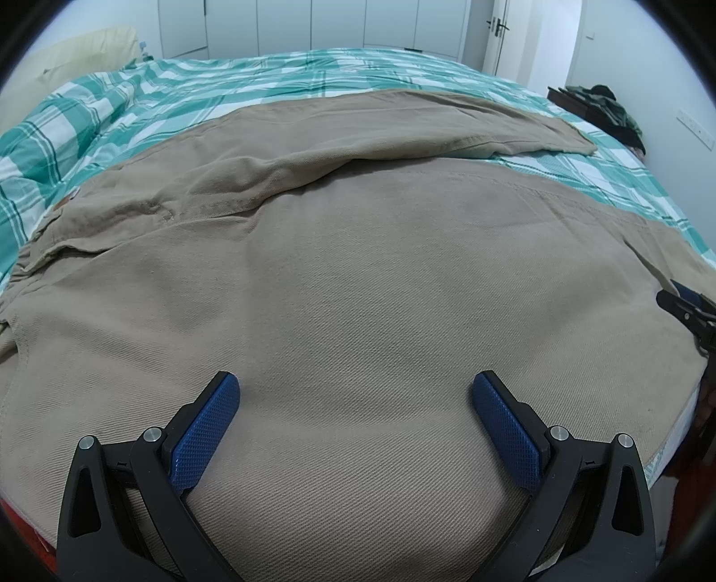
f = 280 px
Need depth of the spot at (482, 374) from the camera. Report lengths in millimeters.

96 mm.

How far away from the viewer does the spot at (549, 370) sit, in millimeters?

100 mm.

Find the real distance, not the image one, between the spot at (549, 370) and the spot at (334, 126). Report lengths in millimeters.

281 mm.

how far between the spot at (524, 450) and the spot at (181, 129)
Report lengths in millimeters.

460 mm.

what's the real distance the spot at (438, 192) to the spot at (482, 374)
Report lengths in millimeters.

124 mm.

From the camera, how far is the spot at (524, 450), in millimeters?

62 mm.

